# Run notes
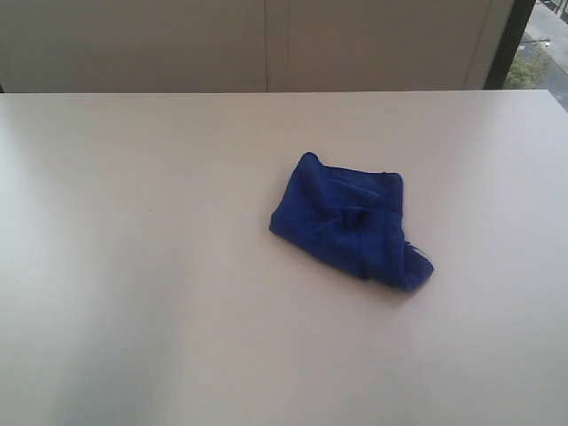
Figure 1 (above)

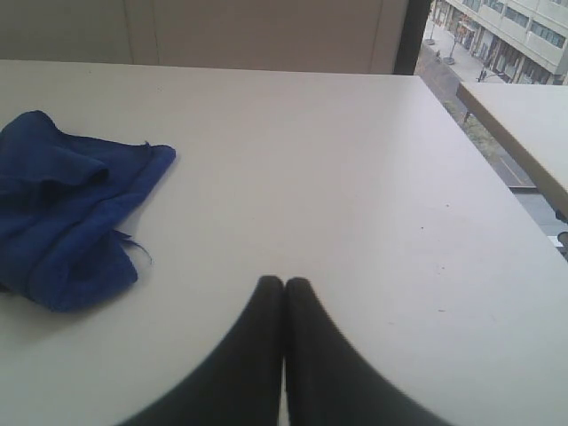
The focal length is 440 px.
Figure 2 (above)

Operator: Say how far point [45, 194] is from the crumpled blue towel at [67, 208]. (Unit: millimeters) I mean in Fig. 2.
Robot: 24 mm
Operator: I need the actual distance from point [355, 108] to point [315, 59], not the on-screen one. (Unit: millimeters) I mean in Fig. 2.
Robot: 369 mm
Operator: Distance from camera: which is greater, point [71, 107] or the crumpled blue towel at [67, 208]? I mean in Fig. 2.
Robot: Point [71, 107]
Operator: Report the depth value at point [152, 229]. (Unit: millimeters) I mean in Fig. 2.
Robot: 386 mm
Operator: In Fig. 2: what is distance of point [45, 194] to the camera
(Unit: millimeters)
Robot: 382 mm
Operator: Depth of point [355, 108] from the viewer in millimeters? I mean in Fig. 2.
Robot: 612 mm
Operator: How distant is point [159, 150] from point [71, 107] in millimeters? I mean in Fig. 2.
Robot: 177 mm
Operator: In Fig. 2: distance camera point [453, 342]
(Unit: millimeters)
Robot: 304 mm
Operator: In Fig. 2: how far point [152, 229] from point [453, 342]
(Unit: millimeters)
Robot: 257 mm
